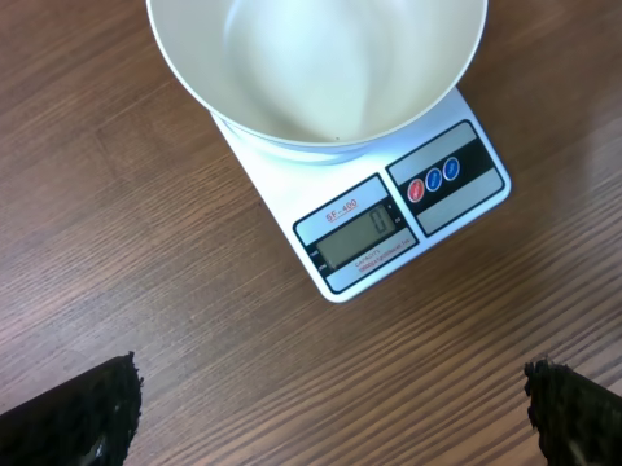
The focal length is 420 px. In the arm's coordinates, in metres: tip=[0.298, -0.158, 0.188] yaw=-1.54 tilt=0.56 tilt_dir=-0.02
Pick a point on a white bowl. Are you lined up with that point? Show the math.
White bowl: pixel (316, 65)
Spot straight below the gripper: (334, 310)
Error right in the picture ≈ -0.012 m
Error up in the picture ≈ 0.157 m
Picture right, in the arm's axes = (cos(yaw), sin(yaw)) = (cos(-1.54), sin(-1.54)) = (0.031, -1.000)
Picture up, in the arm's axes = (-sin(yaw), cos(yaw)) = (1.000, 0.031)
Move = error right × picture right + error up × picture up = -0.012 × (0.031, -1.000) + 0.157 × (1.000, 0.031) = (0.157, 0.017) m
Target = tip + move = (0.298, -0.158) + (0.157, 0.017) = (0.455, -0.141) m
Distance to move = √(0.157² + 0.017²) = 0.158 m
Lined up (within 0.02 m)? 0.158 ≥ 0.02, so no
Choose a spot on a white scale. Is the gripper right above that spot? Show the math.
White scale: pixel (402, 212)
Spot straight below the gripper: (334, 310)
Error right in the picture ≈ 0.045 m
Error up in the picture ≈ 0.067 m
Picture right, in the arm's axes = (cos(yaw), sin(yaw)) = (cos(-1.54), sin(-1.54)) = (0.031, -1.000)
Picture up, in the arm's axes = (-sin(yaw), cos(yaw)) = (1.000, 0.031)
Move = error right × picture right + error up × picture up = 0.045 × (0.031, -1.000) + 0.067 × (1.000, 0.031) = (0.068, -0.043) m
Target = tip + move = (0.298, -0.158) + (0.068, -0.043) = (0.366, -0.201) m
Distance to move = √(0.068² + (-0.043)²) = 0.080 m
Lined up (within 0.02 m)? 0.080 ≥ 0.02, so no
